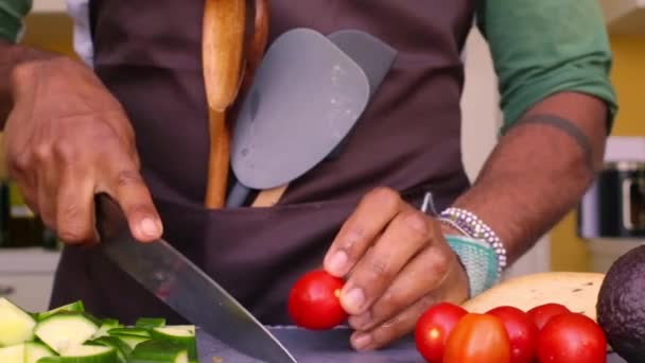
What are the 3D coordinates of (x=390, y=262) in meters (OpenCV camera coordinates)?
(0.05, 0.06, 0.79)

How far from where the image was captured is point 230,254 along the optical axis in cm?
94

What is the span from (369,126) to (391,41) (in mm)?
89

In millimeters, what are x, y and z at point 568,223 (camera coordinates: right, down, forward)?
(593, 101, 2475)

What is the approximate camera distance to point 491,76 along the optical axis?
8.00 feet

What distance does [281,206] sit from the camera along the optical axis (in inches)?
36.8

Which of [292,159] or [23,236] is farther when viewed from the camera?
[23,236]

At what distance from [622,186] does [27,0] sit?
1.54 meters

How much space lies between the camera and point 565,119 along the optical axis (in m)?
1.04

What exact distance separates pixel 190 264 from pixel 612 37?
200cm

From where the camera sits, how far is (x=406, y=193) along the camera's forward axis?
99cm

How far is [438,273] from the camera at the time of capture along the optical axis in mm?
819

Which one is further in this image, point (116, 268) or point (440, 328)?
point (116, 268)

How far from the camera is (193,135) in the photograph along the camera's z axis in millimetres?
980

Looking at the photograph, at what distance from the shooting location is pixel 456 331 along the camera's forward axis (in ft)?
2.13

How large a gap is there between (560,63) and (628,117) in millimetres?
1557

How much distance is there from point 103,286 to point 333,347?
0.95 ft

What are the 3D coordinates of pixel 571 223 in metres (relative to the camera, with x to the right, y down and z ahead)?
(0.60, 0.10, 2.47)

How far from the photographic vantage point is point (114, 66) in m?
1.01

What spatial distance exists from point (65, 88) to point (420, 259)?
32cm

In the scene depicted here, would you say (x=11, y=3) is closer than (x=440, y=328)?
No

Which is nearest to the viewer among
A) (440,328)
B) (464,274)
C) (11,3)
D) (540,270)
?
(440,328)

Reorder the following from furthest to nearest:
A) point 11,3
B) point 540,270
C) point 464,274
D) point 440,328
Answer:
1. point 540,270
2. point 11,3
3. point 464,274
4. point 440,328
